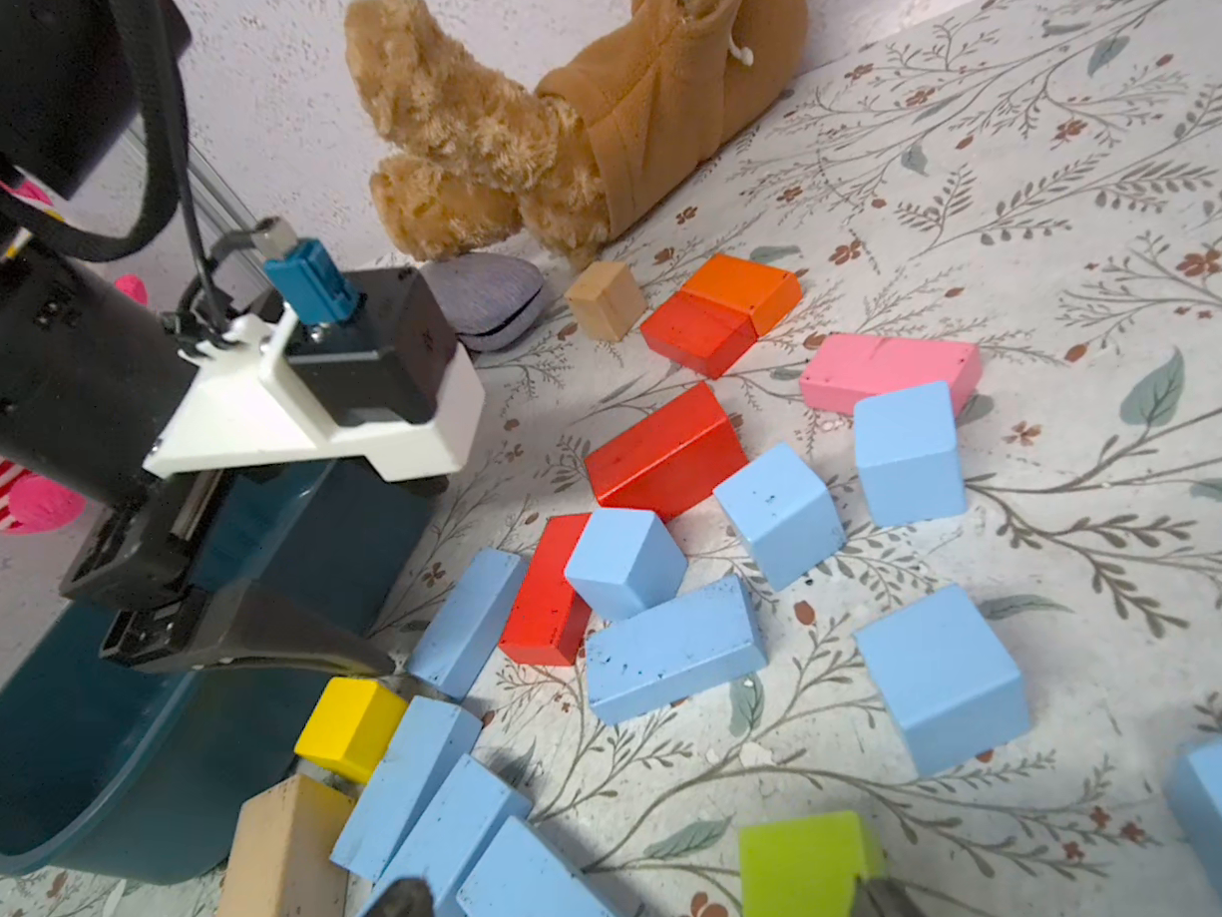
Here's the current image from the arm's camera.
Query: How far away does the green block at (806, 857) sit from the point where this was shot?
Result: 154 millimeters
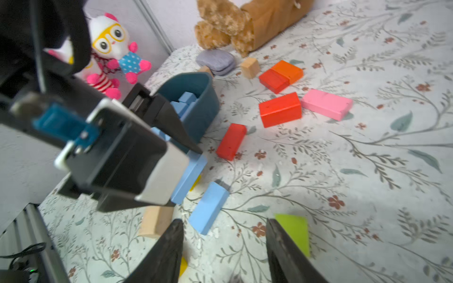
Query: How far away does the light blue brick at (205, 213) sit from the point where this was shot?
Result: 210 millimeters
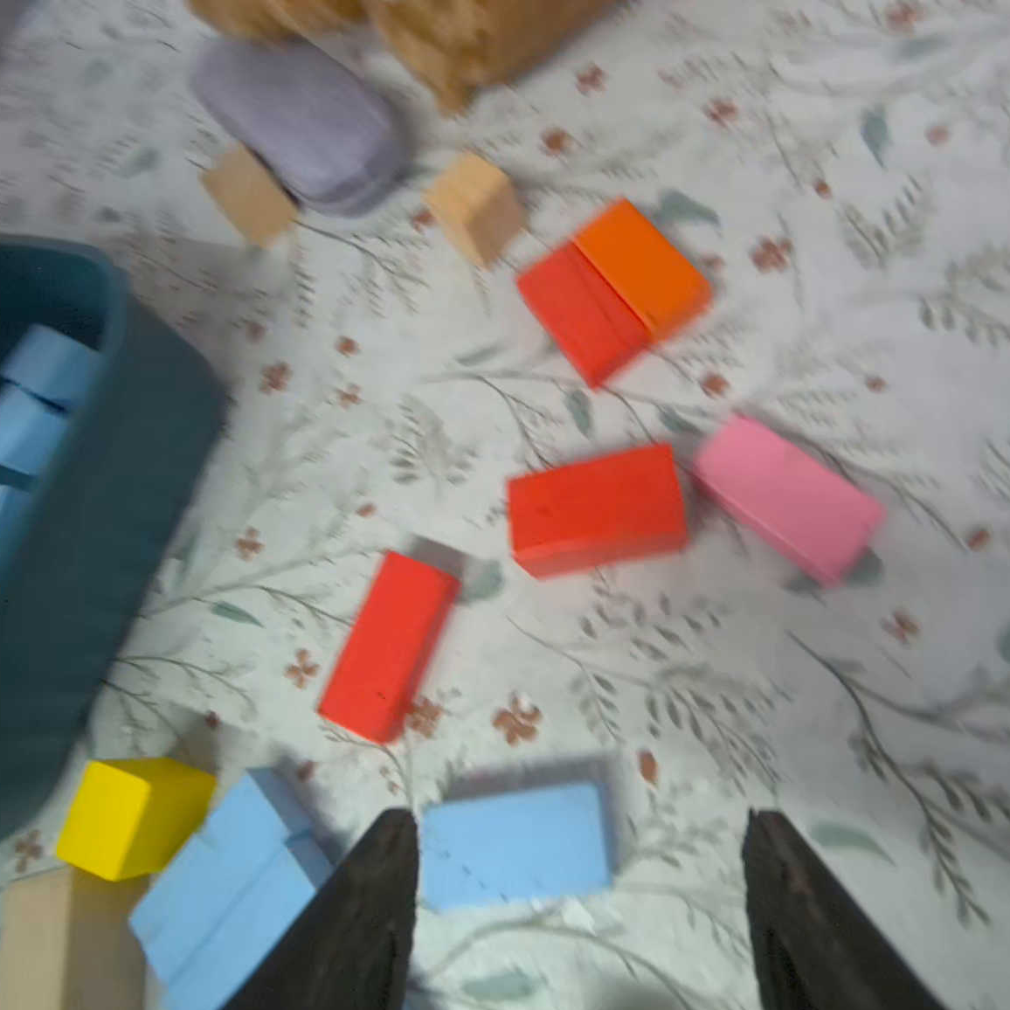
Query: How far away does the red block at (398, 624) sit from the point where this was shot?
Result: 215 millimeters
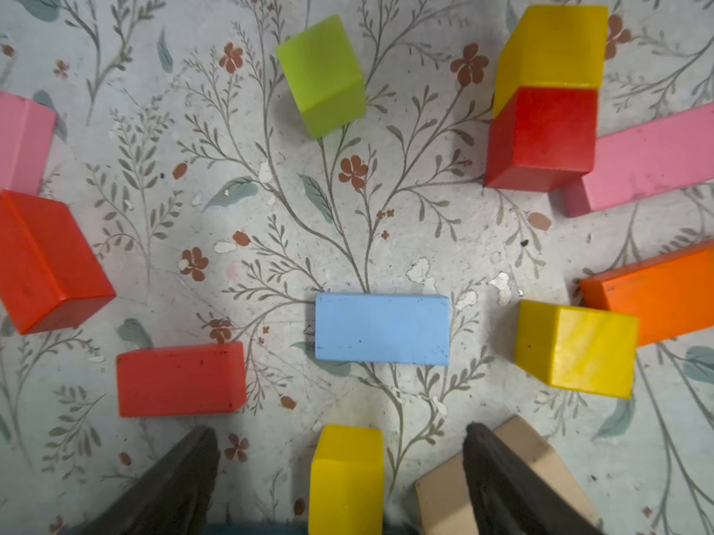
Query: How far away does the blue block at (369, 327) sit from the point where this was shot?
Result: 135 millimeters
